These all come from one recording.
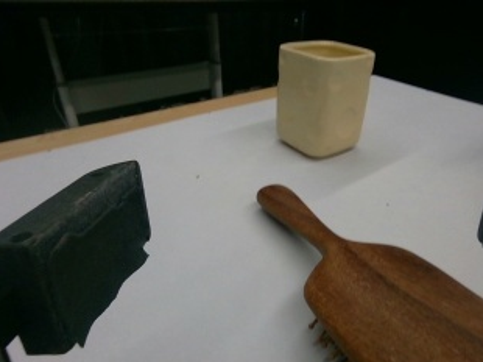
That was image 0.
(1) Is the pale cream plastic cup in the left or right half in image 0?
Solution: right
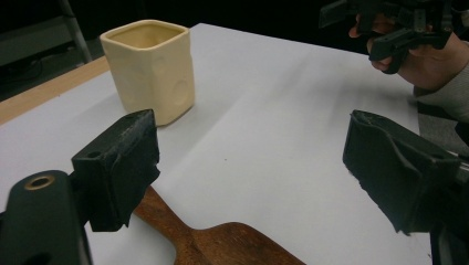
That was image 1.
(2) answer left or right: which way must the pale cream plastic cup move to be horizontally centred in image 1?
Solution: right
